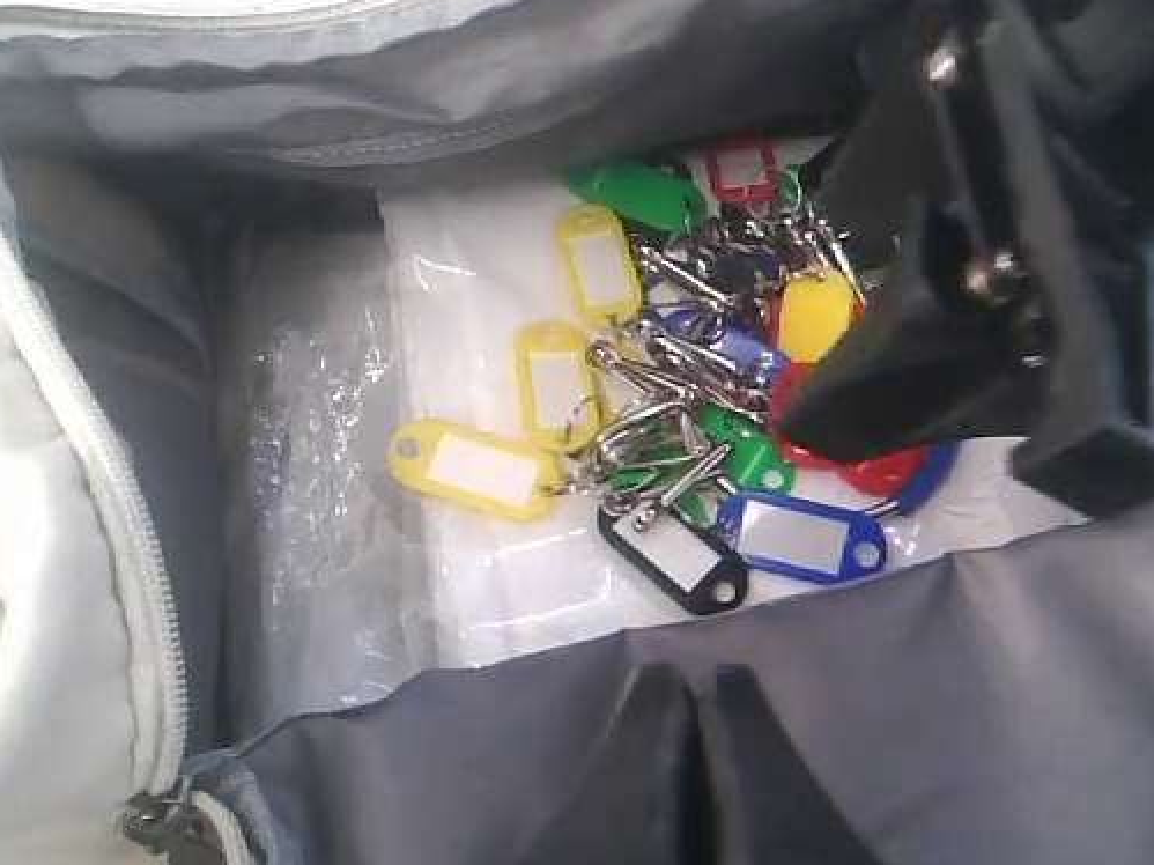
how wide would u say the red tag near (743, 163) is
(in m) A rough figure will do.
Approximately 0.02 m.

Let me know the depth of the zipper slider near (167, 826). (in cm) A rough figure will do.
About 21 cm.

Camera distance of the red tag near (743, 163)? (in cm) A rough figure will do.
It's 39 cm away.

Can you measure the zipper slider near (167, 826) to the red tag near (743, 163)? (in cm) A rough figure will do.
About 27 cm, straight-line.

